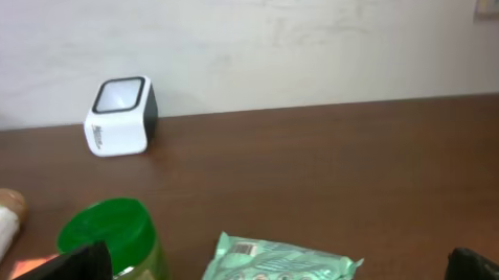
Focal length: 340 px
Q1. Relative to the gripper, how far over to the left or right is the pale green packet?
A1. 10 millimeters right

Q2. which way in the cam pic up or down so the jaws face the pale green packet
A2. Down

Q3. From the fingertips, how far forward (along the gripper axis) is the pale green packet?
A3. 112 millimeters

